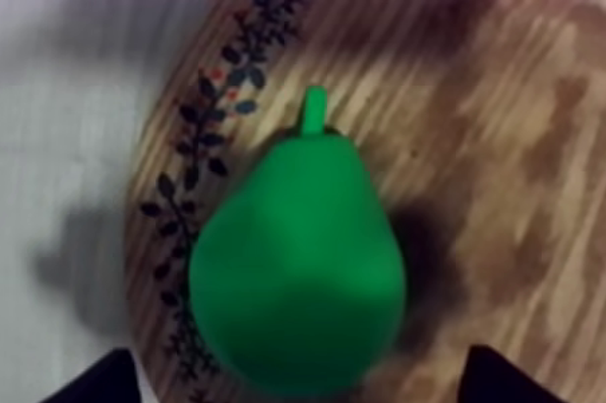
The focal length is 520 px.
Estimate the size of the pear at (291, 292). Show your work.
Physical span ≈ 6.7 cm
Endpoints: (233, 370), (373, 185)
Span in the image = sqrt((373 - 233)^2 + (370 - 185)^2) = 232 px
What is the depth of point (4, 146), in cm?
17.8
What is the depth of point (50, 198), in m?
0.183
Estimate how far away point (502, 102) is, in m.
0.170
